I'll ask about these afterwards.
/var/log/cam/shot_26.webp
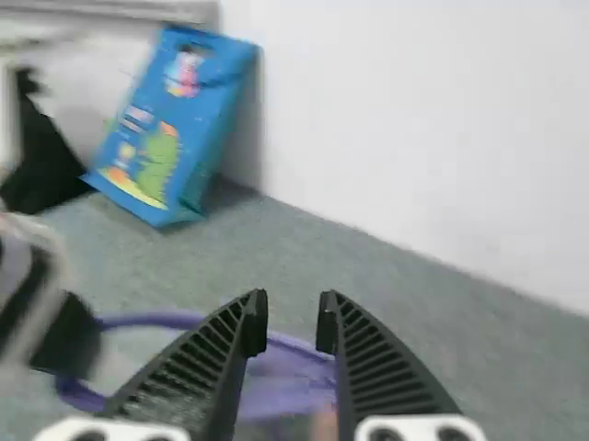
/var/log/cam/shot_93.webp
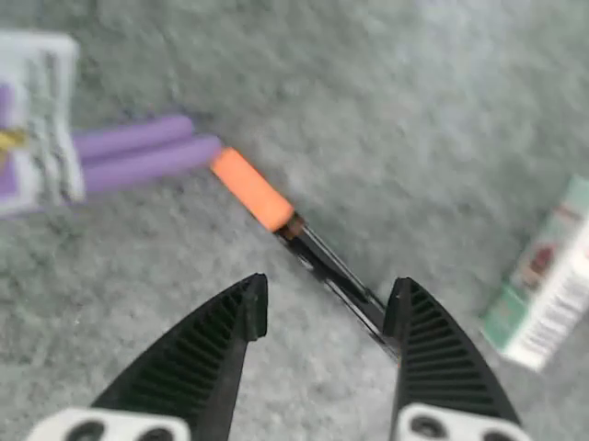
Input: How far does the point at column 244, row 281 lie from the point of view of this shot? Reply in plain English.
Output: 4.9 in.
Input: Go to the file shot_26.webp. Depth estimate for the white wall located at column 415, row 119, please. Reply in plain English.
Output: Its depth is about 17.0 in.
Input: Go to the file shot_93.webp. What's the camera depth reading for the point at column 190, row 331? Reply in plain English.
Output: Around 4.0 in.
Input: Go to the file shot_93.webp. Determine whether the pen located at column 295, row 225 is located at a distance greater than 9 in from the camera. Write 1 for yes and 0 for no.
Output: 0
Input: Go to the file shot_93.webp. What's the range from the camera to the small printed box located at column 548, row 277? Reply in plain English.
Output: Estimated at 5.0 in.
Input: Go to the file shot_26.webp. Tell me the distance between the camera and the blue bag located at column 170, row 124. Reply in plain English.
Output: The blue bag located at column 170, row 124 sits about 21.7 in away.
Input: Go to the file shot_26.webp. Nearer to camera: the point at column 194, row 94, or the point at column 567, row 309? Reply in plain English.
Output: The point at column 567, row 309 is closer to the camera.
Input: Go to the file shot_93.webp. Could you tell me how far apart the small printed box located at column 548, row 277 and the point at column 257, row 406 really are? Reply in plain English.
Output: They're about 4.3 in apart.
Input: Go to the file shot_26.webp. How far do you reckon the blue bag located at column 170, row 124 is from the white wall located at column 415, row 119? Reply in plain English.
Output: Straight line: 12.5 in.
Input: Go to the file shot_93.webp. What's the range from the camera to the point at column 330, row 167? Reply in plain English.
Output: Its depth is about 5.2 in.
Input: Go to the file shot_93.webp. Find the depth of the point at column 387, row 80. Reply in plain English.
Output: That's 4.9 in.
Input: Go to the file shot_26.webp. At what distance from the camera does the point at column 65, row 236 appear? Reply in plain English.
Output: The depth is 20.3 in.
